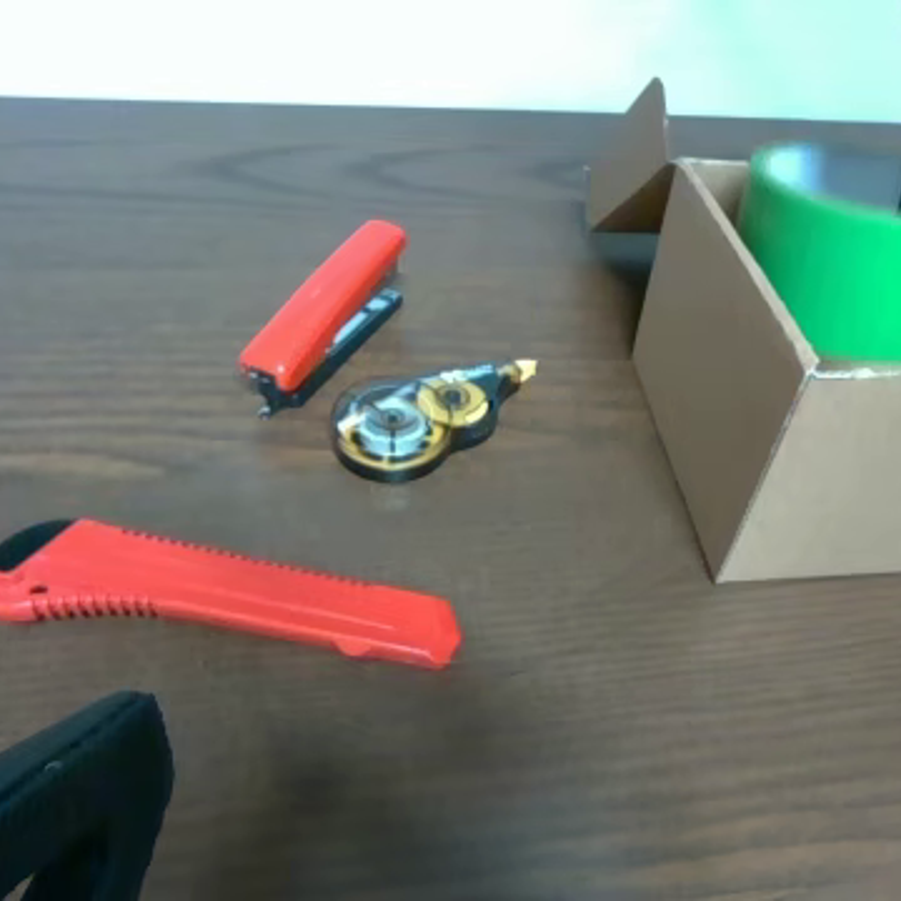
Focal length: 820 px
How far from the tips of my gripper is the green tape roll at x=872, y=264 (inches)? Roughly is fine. 9
